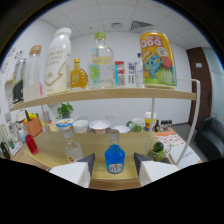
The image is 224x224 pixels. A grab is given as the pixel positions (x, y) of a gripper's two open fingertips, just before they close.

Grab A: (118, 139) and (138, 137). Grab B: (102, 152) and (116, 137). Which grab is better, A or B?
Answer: B

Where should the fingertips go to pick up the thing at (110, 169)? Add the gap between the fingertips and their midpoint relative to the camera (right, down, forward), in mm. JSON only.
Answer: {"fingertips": [[102, 147], [125, 146]], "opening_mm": 41, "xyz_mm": [4, 62, 148]}

